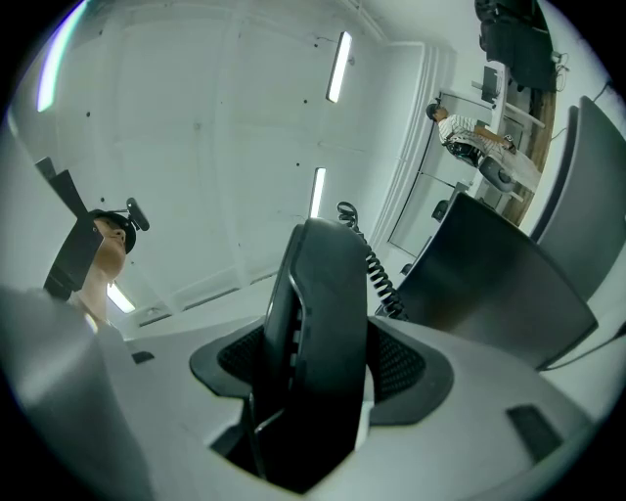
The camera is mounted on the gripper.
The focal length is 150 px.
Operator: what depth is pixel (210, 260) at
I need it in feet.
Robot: 7.2 feet
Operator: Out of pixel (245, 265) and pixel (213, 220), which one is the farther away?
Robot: Pixel (245, 265)
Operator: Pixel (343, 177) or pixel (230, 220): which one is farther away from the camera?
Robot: Pixel (343, 177)
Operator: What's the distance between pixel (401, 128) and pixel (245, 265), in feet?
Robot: 12.9 feet
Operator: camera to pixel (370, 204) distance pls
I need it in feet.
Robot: 10.3 feet
